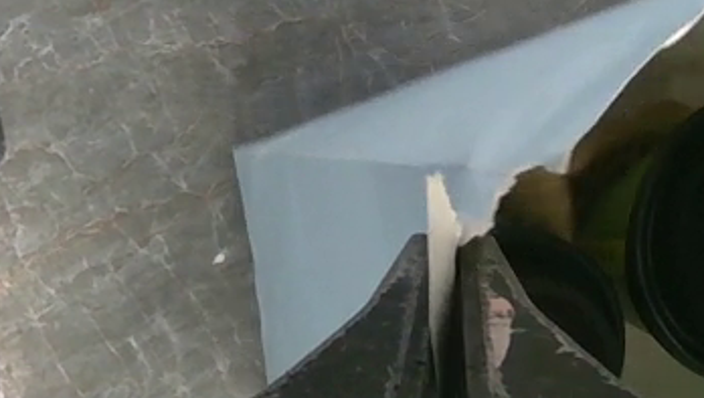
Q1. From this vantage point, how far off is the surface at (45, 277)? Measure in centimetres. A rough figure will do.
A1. 35 cm.

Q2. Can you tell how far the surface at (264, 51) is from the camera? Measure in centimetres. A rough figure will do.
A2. 36 cm.

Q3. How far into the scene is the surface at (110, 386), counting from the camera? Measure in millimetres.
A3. 355 mm.

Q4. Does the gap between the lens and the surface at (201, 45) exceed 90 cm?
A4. No.

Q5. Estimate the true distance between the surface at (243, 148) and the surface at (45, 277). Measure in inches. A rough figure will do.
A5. 3 in.

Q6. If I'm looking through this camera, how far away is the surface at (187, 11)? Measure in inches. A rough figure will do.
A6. 14 in.

